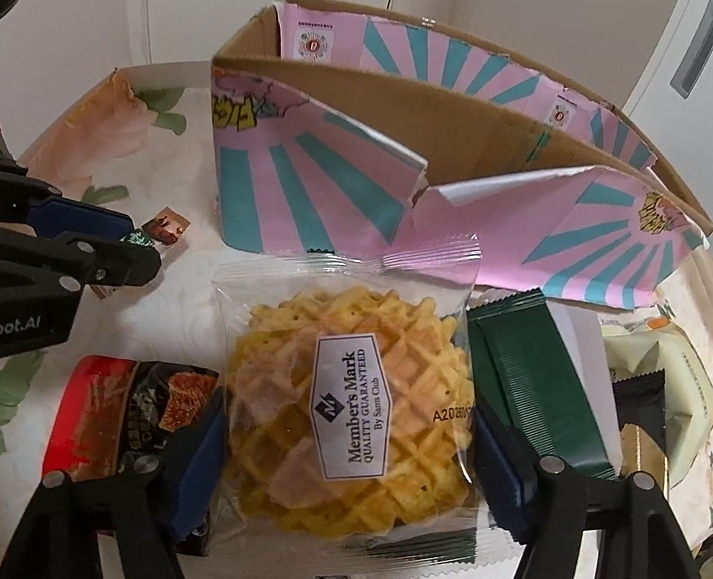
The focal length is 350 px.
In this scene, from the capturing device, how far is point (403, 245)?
16.7 centimetres

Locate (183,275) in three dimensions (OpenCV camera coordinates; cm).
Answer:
(-8.6, -0.8, 16.1)

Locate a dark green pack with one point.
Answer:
(534,387)

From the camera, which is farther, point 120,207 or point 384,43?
point 384,43

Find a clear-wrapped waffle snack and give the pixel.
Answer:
[349, 415]

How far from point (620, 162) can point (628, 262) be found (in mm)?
89

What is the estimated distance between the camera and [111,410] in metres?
0.104

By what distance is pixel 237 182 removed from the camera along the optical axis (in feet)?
0.459

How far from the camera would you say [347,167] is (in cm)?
13.1

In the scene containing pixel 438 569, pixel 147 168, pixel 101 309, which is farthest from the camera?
pixel 147 168

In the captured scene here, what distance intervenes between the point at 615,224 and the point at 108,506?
234mm

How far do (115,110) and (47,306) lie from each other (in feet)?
0.931

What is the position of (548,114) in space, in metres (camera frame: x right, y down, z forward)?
(0.174, -0.160, 0.255)

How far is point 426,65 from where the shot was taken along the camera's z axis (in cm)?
23.5

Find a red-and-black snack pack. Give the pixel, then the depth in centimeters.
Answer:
[118, 415], 10.3 centimeters

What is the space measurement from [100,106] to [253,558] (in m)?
0.336

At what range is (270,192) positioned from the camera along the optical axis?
14.4cm

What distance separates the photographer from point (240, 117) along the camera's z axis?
113 millimetres

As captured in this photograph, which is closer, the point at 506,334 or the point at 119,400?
the point at 119,400

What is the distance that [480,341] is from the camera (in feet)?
0.449
